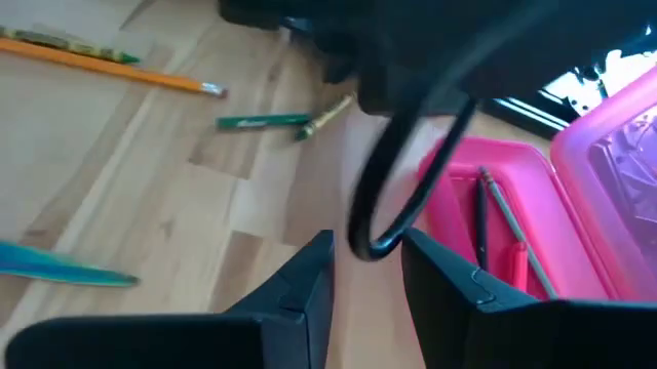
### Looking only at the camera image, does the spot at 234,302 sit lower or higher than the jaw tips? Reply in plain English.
The spot at 234,302 is lower in the camera image.

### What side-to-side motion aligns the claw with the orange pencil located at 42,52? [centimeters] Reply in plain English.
The lateral offset of the orange pencil located at 42,52 from the gripper fingertips is 21 centimeters left.

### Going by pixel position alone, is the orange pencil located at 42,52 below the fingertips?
No.

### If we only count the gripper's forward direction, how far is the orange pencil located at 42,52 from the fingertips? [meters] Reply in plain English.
Counting only the direction the gripper points, the orange pencil located at 42,52 is ahead of the jaw tips by 0.15 meters.

